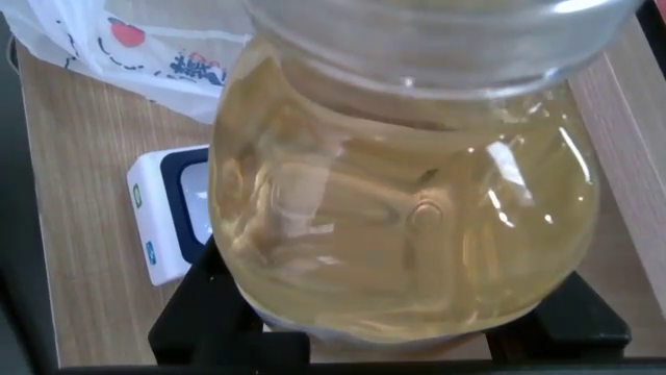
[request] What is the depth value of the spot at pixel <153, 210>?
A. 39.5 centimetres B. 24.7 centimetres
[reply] B
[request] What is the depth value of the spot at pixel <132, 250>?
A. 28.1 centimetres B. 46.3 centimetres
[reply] A
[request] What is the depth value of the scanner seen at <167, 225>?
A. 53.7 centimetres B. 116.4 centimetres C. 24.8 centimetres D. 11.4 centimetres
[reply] C
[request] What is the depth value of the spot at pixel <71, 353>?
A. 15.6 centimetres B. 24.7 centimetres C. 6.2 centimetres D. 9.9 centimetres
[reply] B
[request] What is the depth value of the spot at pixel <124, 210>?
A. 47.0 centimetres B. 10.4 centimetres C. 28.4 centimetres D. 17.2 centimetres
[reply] C
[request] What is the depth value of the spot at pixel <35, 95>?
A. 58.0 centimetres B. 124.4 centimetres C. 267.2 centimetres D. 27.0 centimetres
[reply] D
